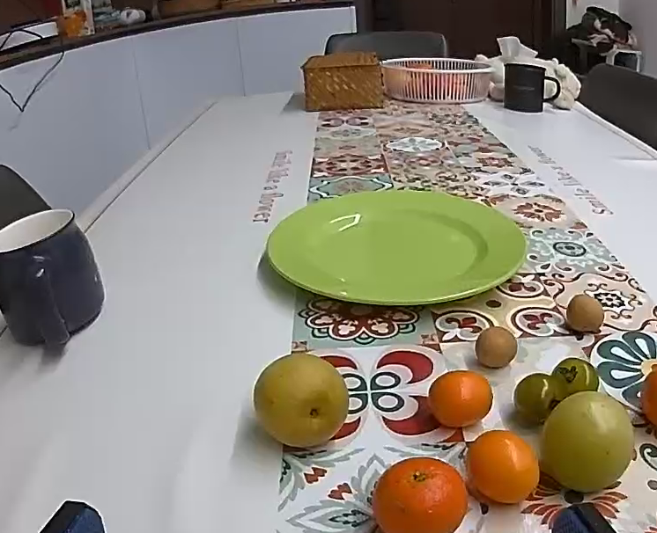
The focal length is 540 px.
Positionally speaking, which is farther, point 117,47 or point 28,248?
point 117,47

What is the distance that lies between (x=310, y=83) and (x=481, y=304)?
0.785 metres

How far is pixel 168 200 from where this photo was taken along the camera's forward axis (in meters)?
0.663

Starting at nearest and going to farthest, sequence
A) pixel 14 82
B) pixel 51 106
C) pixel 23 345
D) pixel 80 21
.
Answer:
pixel 23 345, pixel 14 82, pixel 51 106, pixel 80 21

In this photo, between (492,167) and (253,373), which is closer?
(253,373)

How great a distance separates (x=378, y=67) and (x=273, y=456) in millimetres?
930

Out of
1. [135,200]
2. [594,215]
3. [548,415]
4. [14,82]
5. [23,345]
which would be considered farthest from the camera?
[14,82]

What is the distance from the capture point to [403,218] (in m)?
0.528

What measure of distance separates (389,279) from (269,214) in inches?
8.08

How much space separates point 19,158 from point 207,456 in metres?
1.255

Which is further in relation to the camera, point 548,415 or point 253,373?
point 253,373

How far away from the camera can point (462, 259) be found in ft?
1.474

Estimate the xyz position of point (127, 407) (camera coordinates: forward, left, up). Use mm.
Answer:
(319, 129, -87)

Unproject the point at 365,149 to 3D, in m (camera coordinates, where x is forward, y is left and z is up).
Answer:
(0.792, -0.054, 0.174)

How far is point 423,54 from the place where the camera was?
150.0 centimetres

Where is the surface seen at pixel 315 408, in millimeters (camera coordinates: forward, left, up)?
(263, 6, -71)

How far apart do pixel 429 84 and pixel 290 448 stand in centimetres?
97.0

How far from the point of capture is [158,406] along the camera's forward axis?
0.319 meters

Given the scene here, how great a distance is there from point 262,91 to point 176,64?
14.50 inches

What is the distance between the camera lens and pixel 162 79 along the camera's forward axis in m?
2.063

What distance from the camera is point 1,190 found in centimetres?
58.5

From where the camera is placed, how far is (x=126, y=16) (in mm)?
1985

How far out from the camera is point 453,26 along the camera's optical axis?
2.390 metres
